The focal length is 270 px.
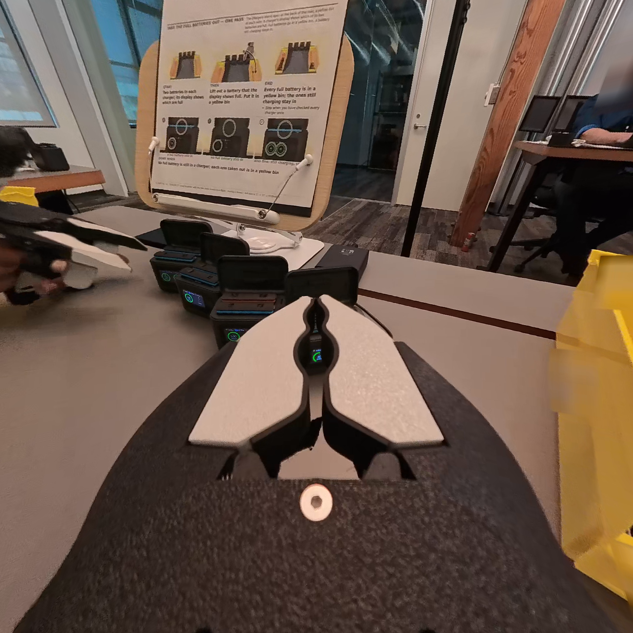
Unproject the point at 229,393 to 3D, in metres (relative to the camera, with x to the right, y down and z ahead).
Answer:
(-0.025, 0.022, 0.076)

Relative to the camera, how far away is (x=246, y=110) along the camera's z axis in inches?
14.02

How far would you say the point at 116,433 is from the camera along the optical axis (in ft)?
0.697

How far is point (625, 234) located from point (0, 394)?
15.455 feet

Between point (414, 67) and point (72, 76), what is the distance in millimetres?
3779

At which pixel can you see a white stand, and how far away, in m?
(215, 206), 0.369 m

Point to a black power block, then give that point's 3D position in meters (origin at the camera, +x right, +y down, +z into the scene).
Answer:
(342,256), at (0.044, -0.099, 0.444)

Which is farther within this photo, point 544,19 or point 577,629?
point 544,19

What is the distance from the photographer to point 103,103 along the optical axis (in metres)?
3.231

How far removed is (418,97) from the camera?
9.882 feet

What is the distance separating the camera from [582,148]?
109.7cm

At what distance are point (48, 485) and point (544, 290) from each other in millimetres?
617

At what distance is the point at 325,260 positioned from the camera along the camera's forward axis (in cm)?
43.3

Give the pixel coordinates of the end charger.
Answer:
[322, 284]

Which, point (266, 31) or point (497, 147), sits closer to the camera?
point (266, 31)

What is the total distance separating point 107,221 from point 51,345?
0.496 metres

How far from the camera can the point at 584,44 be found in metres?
2.685

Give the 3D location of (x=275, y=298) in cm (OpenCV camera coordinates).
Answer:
(-4.3, -1.9, 27.9)

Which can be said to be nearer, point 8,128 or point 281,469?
point 281,469

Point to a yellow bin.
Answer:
[599, 394]

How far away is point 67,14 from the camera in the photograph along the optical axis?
280.6cm
